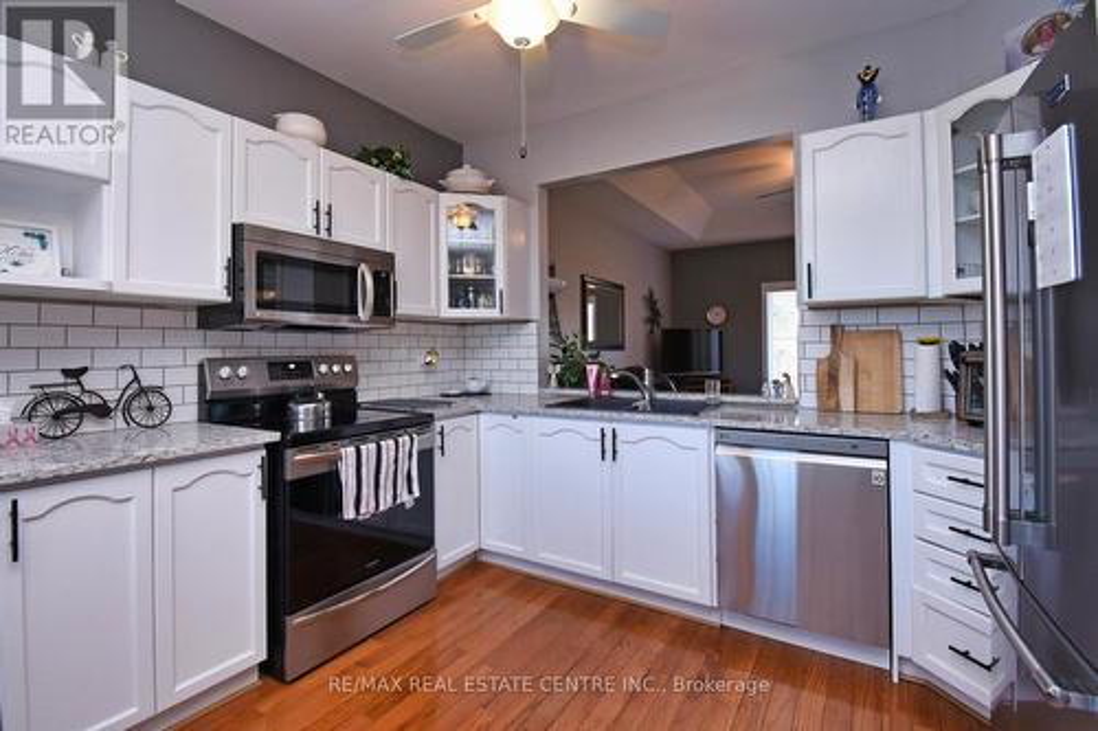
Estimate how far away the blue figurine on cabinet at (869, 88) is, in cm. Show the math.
Opposite edges: (870, 64), (867, 120)
Real size: about 24.2 cm
Size in the image = sqrt((870 - 867)^2 + (120 - 64)^2) = 56 px
Focal length: about 550 px
Depth = focal length * real size / size in the image = 550 * 24.2 / 56 = 237.7 cm
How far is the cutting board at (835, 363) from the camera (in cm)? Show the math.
Opposite edges: (835, 325), (835, 412)
Real size: about 39.4 cm
Size in the image = 412 - 325 = 87 px
Depth = focal length * real size / size in the image = 550 * 39.4 / 87 = 249.1 cm
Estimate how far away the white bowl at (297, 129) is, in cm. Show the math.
Opposite edges: (274, 117), (327, 134)
Real size: about 24.6 cm
Size in the image = sqrt((327 - 274)^2 + (134 - 117)^2) = 56 px
Depth = focal length * real size / size in the image = 550 * 24.6 / 56 = 241.6 cm
